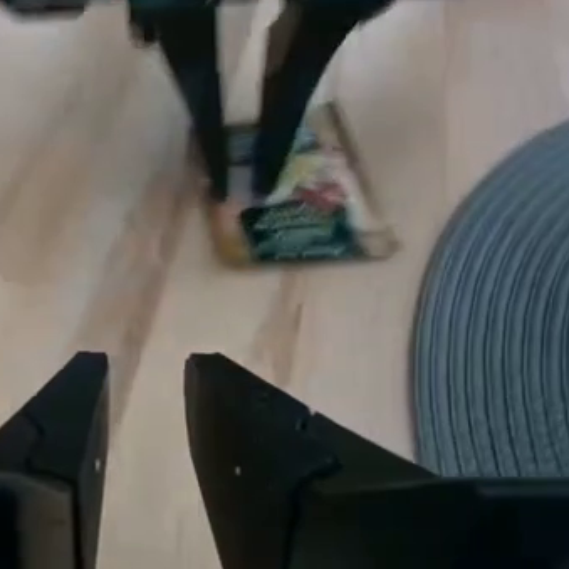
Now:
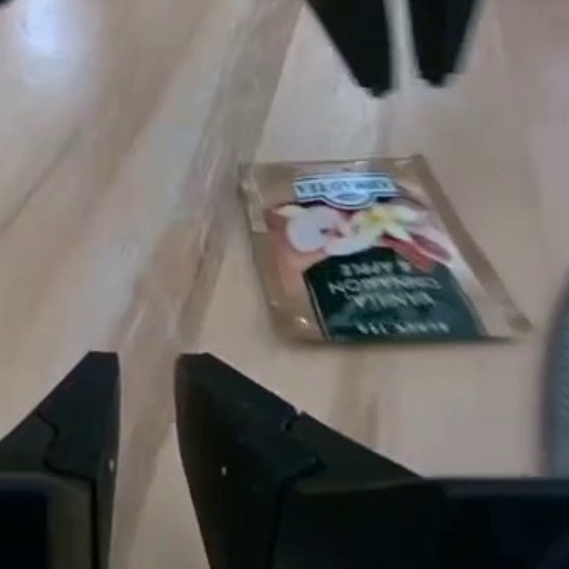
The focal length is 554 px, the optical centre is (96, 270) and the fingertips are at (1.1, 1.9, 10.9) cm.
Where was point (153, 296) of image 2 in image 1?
[140, 228]
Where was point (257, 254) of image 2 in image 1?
[206, 201]
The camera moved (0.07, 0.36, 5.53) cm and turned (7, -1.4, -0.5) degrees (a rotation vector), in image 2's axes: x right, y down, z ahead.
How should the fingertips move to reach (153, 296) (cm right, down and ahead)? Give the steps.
Match in image 1: (140, 228)
Lens distortion: too large to triangulate
Estimated depth ≈ 16.5 cm
Right of the camera = (x − centre x) × depth ÷ focal length = (153 − 96) × 16.5 ÷ 554 = 1.7 cm
Down from the camera = (y − centre y) × depth ÷ focal length = (296 − 270) × 16.5 ÷ 554 = 0.8 cm
From the fingertips = (right, down, depth) − fingertips = (1.7, 0.8, 16.5) − (1.1, 1.9, 10.9) = (0.6, -1.1, 5.6) cm
Between the fingers? no
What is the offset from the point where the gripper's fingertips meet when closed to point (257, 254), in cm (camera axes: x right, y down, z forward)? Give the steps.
Match in image 1: (206, 201)
Lens distortion: small
Corrected for the turn = (206, 201) rotated by (-7, 1.4, 0.5) degrees = (220, 270)
Shift in x = 220 − 257 = -37 px
Pixels from centre = 220 − 96 = 124 px
Depth = (focal length × move right − pixels from centre × move ahead) ÷ shift = (554 × 0.07 − 124 × 5.53) ÷ (-37) = (38.78 − 685.72) ÷ (-37) = -646.94 ÷ (-37) = 17.5 cm
Right of the camera = (x − centre x) × depth ÷ focal length = (257 − 96) × 17.5 ÷ 554 = 5.1 cm
Down from the camera = (y − centre y) × depth ÷ focal length = (254 − 270) × 17.5 ÷ 554 = -0.5 cm
From the fingertips = (right, down, depth) − fingertips = (5.1, -0.5, 17.5) − (1.1, 1.9, 10.9) = (4.0, -2.4, 6.6) cm
Between the fingers? no
